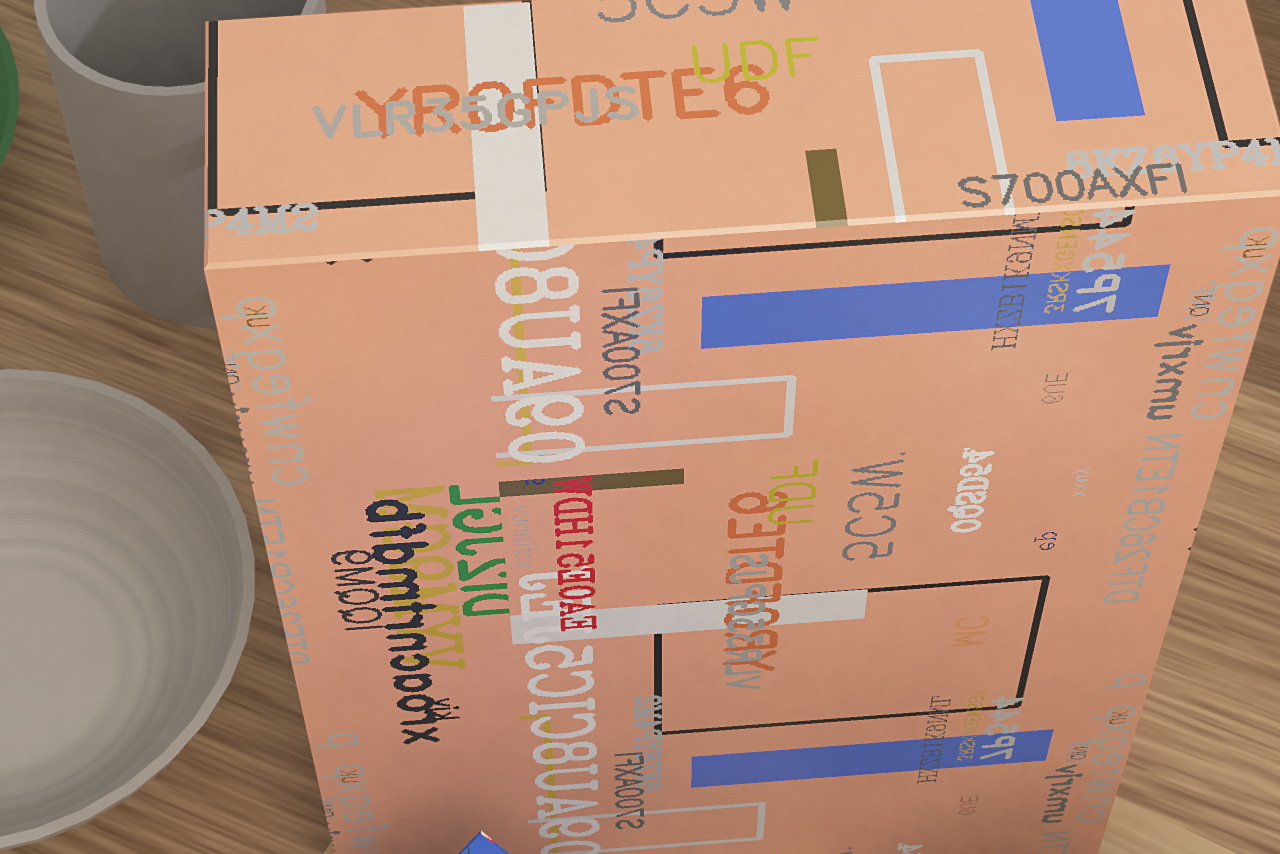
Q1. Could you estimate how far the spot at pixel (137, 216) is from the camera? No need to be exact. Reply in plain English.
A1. From the viewpoint of this photo, the spot at pixel (137, 216) is 77 cm away.

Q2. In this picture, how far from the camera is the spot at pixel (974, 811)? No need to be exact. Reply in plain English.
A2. The z-distance from the camera to the spot at pixel (974, 811) is 68 cm.

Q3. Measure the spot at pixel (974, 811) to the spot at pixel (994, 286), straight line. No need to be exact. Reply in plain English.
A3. Measured point to point, the spot at pixel (974, 811) and the spot at pixel (994, 286) are 22 cm apart.

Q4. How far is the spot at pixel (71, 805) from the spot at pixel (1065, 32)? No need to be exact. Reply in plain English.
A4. Measured point to point, the spot at pixel (71, 805) and the spot at pixel (1065, 32) are 34 cm apart.

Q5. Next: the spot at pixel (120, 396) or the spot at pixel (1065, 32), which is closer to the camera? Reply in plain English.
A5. Between the spot at pixel (120, 396) and the spot at pixel (1065, 32), the lens is nearest to the spot at pixel (1065, 32).

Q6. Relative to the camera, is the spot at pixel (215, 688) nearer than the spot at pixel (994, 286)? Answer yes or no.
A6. No.

